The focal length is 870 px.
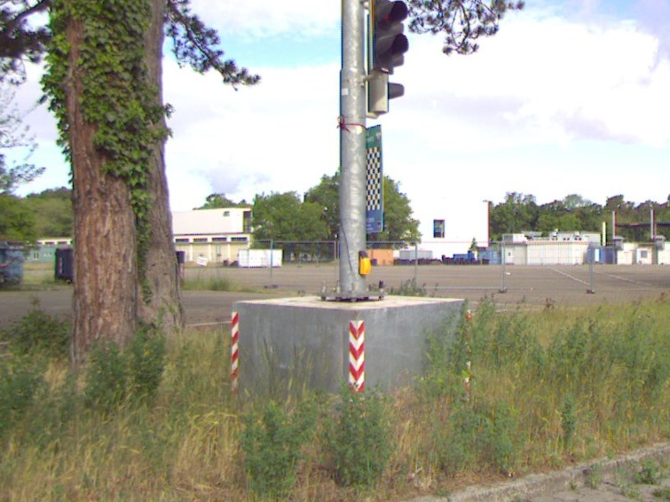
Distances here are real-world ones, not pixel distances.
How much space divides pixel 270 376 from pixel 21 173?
26696 millimetres

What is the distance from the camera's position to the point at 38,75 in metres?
8.98

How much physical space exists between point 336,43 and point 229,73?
9878 millimetres

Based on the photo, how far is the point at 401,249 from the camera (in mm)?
35903

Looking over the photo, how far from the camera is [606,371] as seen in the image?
725 centimetres

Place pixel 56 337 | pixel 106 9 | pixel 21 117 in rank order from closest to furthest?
pixel 106 9
pixel 56 337
pixel 21 117

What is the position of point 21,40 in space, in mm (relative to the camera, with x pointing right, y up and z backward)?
(-5148, 3385, -15260)

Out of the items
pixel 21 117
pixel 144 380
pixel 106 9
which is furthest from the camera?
pixel 21 117

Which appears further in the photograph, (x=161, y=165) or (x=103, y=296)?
(x=161, y=165)

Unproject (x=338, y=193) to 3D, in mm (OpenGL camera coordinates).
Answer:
(47, 452, -7200)

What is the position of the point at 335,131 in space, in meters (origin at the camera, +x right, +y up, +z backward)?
(0.02, 0.95, -7.25)

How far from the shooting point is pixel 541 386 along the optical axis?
7.05 metres

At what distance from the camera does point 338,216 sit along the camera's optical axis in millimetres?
7226

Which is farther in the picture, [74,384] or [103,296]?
[103,296]

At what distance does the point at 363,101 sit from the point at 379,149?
441 mm

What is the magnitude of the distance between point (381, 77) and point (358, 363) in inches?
93.8

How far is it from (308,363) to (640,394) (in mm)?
2940

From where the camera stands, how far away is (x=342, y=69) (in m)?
7.23

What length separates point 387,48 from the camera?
23.4 feet

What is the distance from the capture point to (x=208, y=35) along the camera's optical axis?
15.8 m

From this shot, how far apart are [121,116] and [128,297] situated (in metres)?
1.75

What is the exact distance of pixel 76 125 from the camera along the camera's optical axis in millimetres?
8902

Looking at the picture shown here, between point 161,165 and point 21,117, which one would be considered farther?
point 21,117
